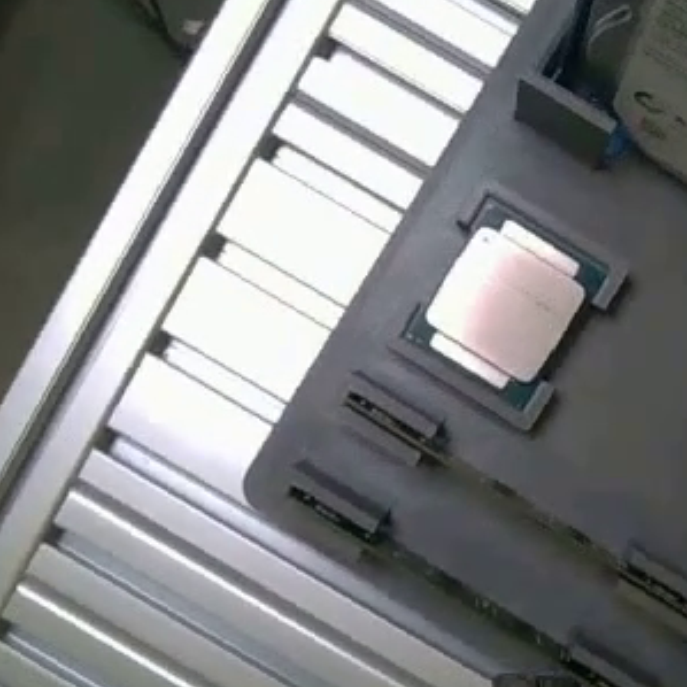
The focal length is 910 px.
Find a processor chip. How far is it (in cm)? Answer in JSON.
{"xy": [504, 304], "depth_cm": 29.5}
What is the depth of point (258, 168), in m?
0.317
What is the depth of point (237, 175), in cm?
31.9
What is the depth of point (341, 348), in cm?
31.3
